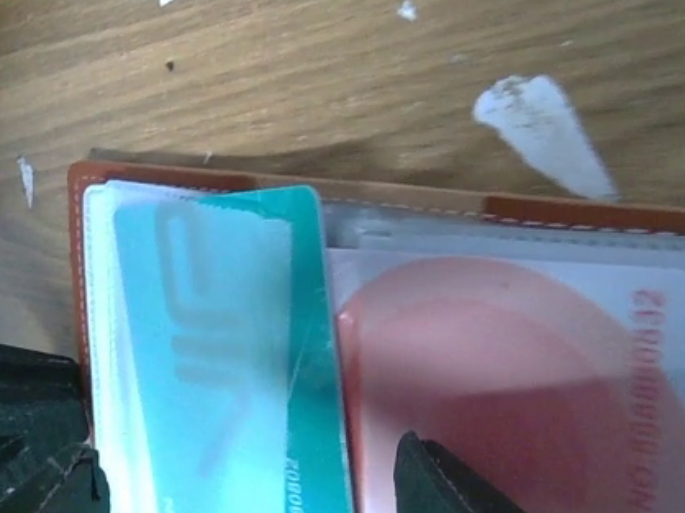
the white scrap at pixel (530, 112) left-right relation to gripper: Right
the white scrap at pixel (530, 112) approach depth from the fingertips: 1.7 centimetres
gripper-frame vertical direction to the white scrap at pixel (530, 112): Up
